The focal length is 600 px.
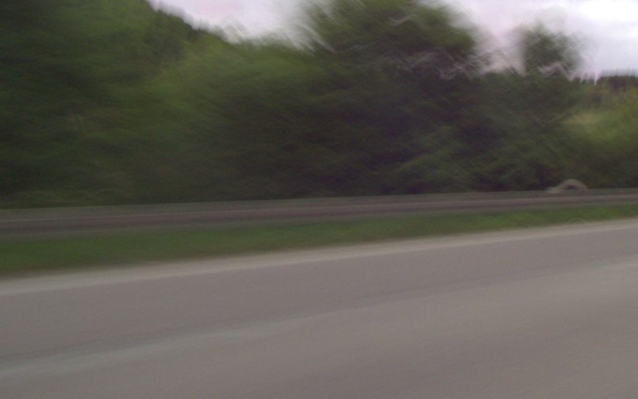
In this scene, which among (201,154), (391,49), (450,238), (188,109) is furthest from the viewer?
(391,49)

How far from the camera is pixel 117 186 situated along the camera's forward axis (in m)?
14.1

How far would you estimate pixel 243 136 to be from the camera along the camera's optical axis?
611 inches

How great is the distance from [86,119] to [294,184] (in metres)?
6.09

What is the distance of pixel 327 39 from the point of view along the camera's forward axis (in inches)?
625

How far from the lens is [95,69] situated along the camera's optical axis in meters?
13.7

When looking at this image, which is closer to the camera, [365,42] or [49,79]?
[49,79]

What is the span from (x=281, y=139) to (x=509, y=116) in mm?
9885

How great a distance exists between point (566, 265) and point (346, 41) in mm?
9862

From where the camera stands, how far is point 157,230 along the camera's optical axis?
410 inches

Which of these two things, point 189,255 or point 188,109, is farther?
point 188,109

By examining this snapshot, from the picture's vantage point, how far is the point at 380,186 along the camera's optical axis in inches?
821

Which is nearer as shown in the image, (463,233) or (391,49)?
(463,233)

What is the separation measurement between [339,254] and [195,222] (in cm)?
240

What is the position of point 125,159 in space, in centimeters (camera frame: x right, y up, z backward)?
(-445, 92, -1508)

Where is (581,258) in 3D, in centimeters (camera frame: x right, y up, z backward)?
(420, -93, -922)

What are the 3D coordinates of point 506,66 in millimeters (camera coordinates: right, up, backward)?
(7042, 4819, -21764)

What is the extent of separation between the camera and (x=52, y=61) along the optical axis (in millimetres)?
13084

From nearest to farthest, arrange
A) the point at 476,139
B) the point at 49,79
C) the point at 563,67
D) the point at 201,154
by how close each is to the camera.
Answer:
the point at 49,79 → the point at 201,154 → the point at 476,139 → the point at 563,67

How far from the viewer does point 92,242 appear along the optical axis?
372 inches

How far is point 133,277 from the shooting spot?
847 cm

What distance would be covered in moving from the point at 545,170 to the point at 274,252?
548 inches

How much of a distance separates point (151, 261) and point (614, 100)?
2741 centimetres
